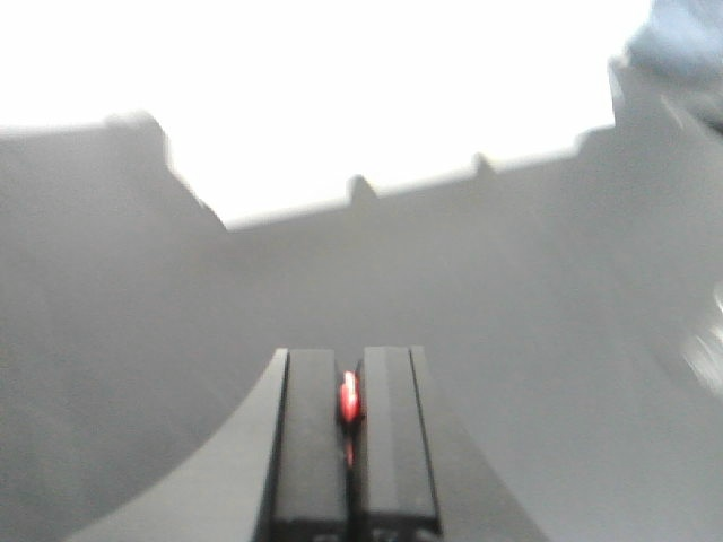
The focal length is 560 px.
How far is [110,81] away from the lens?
0.58m

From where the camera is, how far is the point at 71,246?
0.47 m

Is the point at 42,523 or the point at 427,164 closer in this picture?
the point at 42,523

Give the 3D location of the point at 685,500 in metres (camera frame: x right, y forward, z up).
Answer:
(0.218, 0.363, -0.165)

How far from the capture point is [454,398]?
402 mm

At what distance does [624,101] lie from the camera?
819mm

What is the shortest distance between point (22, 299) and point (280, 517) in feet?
1.36

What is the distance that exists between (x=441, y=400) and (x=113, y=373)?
0.34m

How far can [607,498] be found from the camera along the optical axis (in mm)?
358

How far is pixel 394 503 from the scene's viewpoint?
2.96 inches

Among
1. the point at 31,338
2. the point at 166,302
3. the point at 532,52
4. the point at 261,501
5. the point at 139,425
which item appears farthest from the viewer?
the point at 532,52

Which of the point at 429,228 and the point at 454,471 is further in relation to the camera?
the point at 429,228

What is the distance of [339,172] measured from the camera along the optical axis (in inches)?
19.50

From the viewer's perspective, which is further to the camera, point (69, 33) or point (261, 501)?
point (69, 33)

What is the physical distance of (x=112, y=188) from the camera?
534 mm

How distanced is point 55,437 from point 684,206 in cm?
64.9

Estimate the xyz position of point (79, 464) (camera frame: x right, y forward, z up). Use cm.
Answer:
(-15.9, 33.3, -12.9)

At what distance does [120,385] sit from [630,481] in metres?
0.34

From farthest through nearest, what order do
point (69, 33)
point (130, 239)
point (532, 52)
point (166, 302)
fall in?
point (532, 52)
point (69, 33)
point (130, 239)
point (166, 302)

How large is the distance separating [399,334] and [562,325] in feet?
0.47

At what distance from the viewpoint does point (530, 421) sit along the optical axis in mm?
395

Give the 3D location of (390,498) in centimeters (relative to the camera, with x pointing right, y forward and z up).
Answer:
(0.6, 7.6, -3.4)

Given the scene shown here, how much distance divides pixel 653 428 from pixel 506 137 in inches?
11.94
